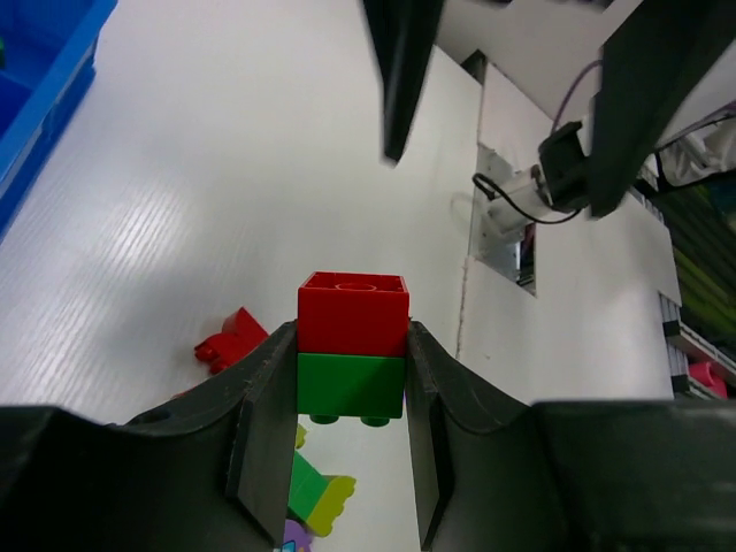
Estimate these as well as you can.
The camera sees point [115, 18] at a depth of 389 mm.
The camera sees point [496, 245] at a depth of 610 mm.
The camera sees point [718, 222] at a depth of 4237 mm.
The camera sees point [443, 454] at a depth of 68 mm.
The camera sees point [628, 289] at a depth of 812 mm.
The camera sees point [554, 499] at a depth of 36 mm.
